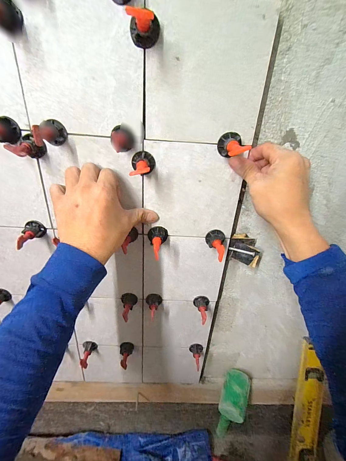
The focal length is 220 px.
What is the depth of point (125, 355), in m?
0.48
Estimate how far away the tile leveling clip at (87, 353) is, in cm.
48.9
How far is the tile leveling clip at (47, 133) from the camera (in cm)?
27.6
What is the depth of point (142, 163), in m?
0.28
